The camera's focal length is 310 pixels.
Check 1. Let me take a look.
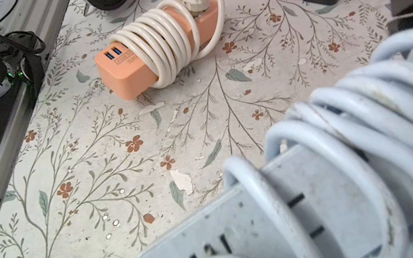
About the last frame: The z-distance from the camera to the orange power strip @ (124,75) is 32 cm.
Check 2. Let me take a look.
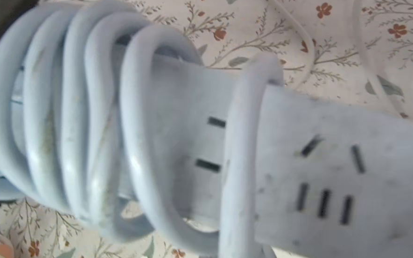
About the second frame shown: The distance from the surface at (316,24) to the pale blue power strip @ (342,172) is 27 cm.
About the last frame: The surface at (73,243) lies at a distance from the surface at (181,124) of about 33 cm.
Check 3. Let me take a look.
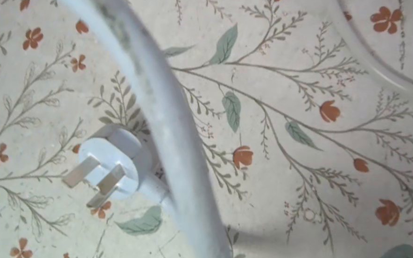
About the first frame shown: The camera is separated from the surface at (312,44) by 37 cm.
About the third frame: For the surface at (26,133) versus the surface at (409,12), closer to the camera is the surface at (409,12).
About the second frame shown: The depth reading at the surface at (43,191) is 9 cm.
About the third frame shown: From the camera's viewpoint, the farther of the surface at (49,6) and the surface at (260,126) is the surface at (49,6).
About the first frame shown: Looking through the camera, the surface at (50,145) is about 36 cm away.
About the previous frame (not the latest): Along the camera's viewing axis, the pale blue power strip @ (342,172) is 8 cm out.
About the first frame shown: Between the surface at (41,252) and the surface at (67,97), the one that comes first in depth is the surface at (41,252).
